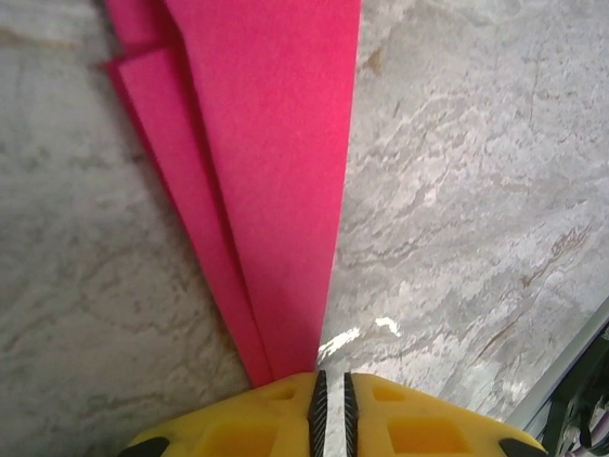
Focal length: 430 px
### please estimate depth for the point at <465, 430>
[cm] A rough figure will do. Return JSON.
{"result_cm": 6}

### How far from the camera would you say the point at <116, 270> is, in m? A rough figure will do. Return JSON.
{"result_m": 0.06}

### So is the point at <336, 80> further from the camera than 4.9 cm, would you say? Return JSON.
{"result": true}

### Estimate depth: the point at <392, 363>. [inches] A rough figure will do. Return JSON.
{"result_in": 4}

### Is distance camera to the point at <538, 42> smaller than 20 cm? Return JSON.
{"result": true}

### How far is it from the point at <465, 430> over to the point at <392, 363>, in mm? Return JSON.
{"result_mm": 52}

